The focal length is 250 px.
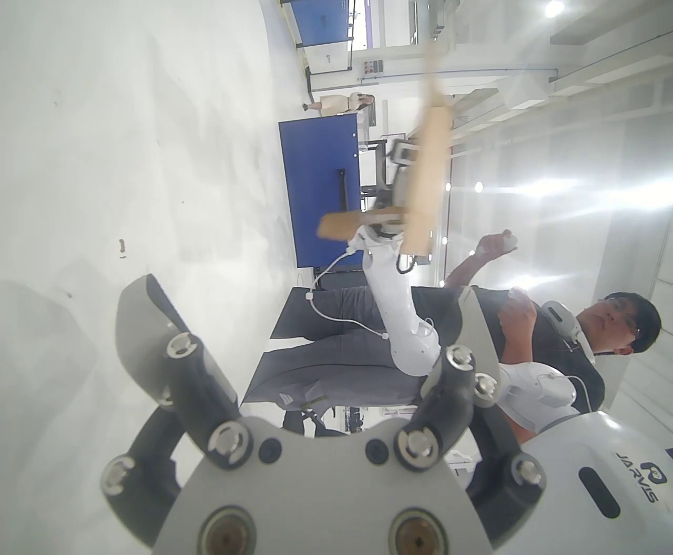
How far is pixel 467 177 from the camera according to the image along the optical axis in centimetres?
608.4

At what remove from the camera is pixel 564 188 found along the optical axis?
4064 millimetres

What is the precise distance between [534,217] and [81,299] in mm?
6110

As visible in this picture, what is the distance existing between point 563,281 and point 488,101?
4.061 m

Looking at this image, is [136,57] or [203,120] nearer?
[136,57]

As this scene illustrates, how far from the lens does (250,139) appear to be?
1.269 ft

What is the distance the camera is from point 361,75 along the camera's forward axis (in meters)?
5.046

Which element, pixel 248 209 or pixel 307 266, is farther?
pixel 307 266

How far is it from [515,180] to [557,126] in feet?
3.617

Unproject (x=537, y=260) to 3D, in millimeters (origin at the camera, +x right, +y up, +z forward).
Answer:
(3933, 313, 4535)

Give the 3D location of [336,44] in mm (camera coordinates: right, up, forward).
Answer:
(167, 4132, 4264)

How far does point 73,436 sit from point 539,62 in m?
6.873

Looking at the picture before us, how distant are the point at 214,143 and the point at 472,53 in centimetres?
627.3

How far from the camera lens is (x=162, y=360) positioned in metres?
0.074

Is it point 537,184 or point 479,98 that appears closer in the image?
point 537,184

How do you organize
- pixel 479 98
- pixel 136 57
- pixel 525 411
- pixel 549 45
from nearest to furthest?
pixel 136 57 < pixel 525 411 < pixel 549 45 < pixel 479 98

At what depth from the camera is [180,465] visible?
181 millimetres

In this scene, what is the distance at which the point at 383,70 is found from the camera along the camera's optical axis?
494.0 cm

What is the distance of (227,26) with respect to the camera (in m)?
0.315

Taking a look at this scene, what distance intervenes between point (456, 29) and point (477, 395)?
22.451 feet

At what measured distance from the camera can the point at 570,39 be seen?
148.40 inches

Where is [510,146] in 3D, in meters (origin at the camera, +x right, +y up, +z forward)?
(3.815, 2.720, 5.017)

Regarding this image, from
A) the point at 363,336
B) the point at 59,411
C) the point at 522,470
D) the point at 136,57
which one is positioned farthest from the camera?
the point at 363,336
